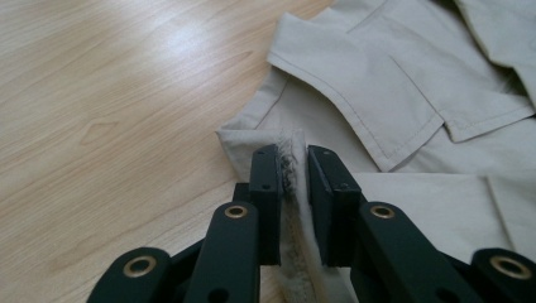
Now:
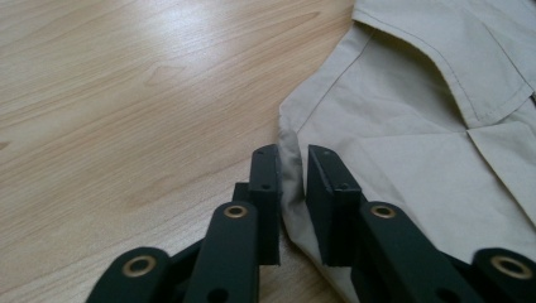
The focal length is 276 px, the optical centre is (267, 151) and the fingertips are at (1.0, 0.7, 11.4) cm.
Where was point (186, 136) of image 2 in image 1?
[112, 194]
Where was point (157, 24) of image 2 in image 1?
[97, 80]
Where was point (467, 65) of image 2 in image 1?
[370, 103]
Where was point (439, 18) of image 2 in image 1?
[343, 57]
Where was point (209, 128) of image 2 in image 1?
[134, 183]
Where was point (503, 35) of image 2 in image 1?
[414, 65]
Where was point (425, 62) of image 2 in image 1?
[330, 103]
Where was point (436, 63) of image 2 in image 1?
[337, 105]
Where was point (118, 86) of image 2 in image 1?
[53, 148]
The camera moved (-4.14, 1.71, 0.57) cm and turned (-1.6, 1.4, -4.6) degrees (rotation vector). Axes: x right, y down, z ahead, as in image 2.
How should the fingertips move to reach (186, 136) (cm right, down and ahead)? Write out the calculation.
Match in image 1: (112, 194)
Lens distortion: small
Corrected for the turn = (112, 194) rotated by (1.6, -1.4, 4.6) degrees = (101, 174)
Parallax in x = 101 - 186 = -85 px
Pixels from centre = 101 - 267 = -166 px
Depth = (focal length · move right - pixels from centre · move ahead) / parallax = (276 · (-4.14) - (-166) · 0.57) / (-85) = (-1142.64 - (-94.62)) / (-85) = -1048.02 / (-85) = 12.3 cm
Right of the camera = (x - centre x) · depth / focal length = (186 - 267) · 12.3 / 276 = -3.6 cm
Down from the camera = (y - centre y) · depth / focal length = (136 - 151) · 12.3 / 276 = -0.7 cm
From the fingertips = (right, down, depth) - fingertips = (-3.6, -0.7, 12.3) - (1.0, 0.7, 11.4) = (-4.6, -1.4, 0.9) cm
Would closing now pinch that exact spot? maybe
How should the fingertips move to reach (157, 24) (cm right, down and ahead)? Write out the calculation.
Match in image 1: (97, 80)
Lens distortion: small
Corrected for the turn = (97, 80) rotated by (1.6, -1.4, 4.6) degrees = (93, 57)
Parallax in x = 93 - 157 = -64 px
Pixels from centre = 93 - 267 = -174 px
Depth = (focal length · move right - pixels from centre · move ahead) / parallax = (276 · (-4.14) - (-174) · 0.57) / (-64) = (-1142.64 - (-99.18)) / (-64) = -1043.46 / (-64) = 16.3 cm
Right of the camera ≈ -6.6 cm
Down from the camera ≈ -7.6 cm
From the fingertips = (right, down, depth) - fingertips = (-6.6, -7.6, 16.3) - (1.0, 0.7, 11.4) = (-7.6, -8.3, 4.9) cm
Would closing now pinch that exact spot? no
